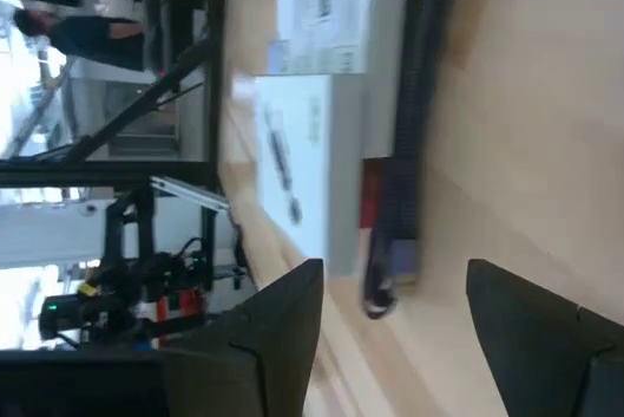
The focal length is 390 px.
Prompt: Which way is the box at (309, 105), left or right of the gripper jaws?
Response: left

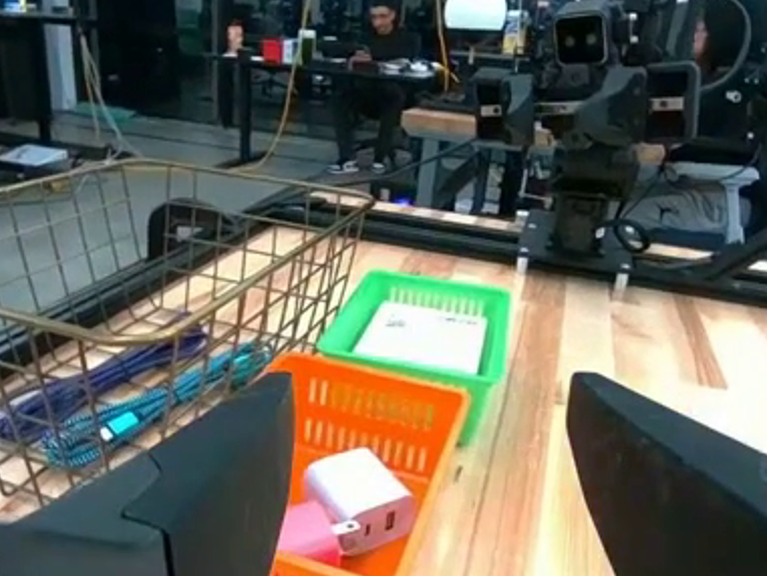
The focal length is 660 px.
Prompt: Which way is the green basket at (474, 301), left or right of the gripper jaws?
Response: right

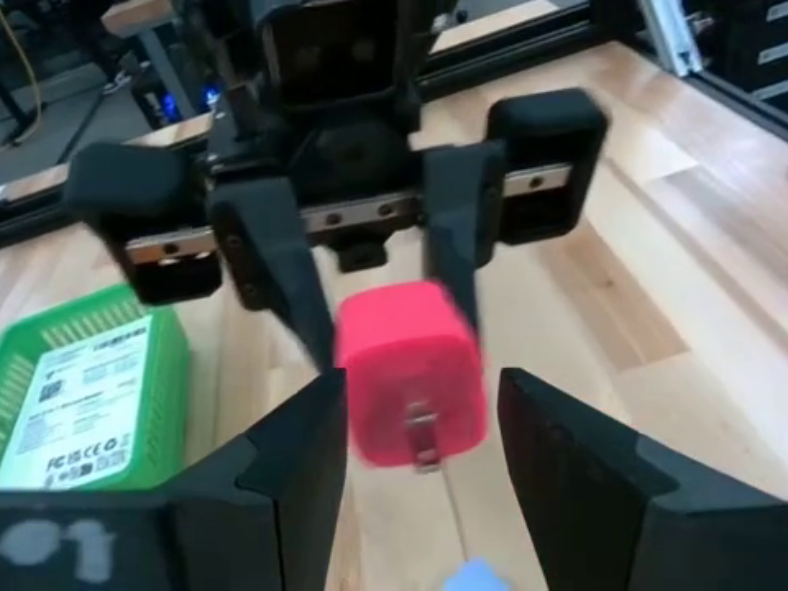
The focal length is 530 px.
Prompt: Which way is the green basket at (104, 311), left or right of the gripper jaws?
Response: left

